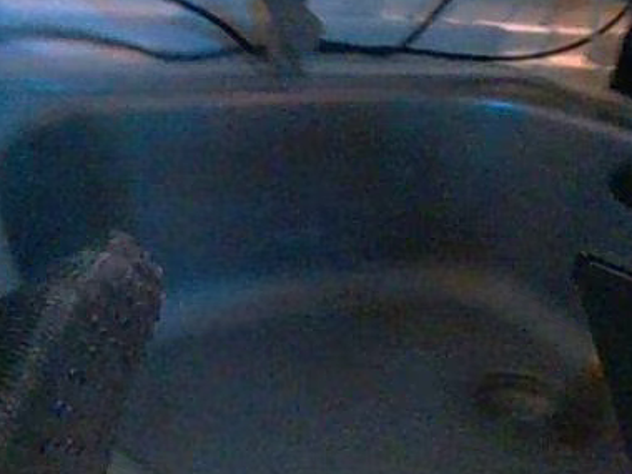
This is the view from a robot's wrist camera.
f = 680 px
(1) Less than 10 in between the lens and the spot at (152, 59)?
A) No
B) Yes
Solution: A
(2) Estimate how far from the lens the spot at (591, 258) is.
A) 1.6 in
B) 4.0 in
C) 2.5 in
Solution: B
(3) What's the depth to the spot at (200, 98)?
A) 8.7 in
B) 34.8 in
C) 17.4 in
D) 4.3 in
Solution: C
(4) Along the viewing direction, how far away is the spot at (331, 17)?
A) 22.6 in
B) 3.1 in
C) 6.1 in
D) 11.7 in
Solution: A
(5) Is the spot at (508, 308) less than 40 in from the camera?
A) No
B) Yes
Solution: B
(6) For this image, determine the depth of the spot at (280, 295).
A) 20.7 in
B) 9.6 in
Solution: A
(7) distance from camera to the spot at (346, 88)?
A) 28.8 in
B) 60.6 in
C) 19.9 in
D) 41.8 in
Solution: C
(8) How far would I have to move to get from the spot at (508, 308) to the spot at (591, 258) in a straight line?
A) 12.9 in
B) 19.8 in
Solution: B
